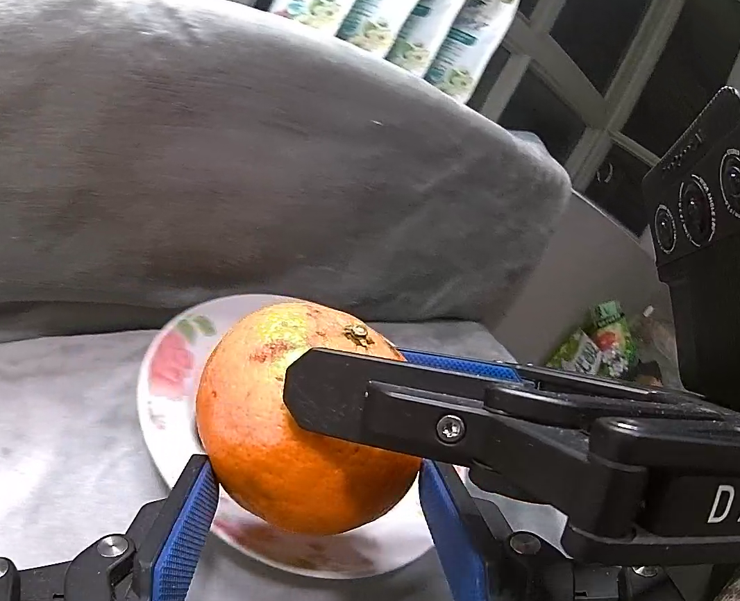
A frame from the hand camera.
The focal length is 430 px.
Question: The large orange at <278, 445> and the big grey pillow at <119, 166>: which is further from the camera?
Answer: The big grey pillow.

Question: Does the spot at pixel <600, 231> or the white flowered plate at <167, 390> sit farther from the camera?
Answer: The spot at pixel <600, 231>.

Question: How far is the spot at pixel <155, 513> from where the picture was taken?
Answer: 0.080 meters.

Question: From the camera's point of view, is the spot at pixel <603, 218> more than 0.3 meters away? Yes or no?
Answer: Yes.

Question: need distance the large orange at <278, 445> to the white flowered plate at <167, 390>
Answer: 0.112 meters.

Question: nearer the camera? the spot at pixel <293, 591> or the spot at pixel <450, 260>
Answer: The spot at pixel <293, 591>.

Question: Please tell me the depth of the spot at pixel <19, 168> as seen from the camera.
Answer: 0.131 meters.

